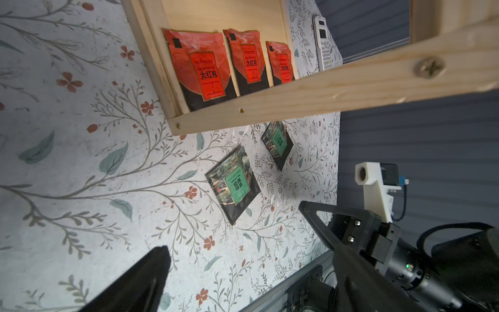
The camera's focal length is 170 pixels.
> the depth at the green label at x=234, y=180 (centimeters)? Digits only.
26.9
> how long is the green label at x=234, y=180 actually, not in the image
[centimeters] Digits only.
4.7
